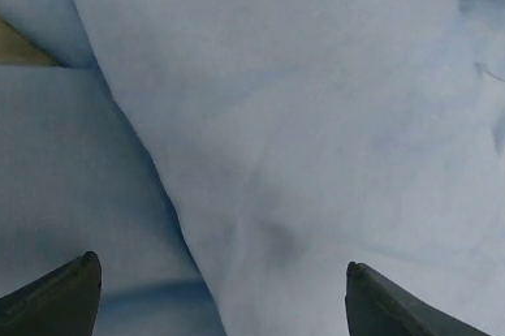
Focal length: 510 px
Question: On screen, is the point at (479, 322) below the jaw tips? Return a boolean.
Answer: true

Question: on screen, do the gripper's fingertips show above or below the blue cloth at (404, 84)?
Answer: below

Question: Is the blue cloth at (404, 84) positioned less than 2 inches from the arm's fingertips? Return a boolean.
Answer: false

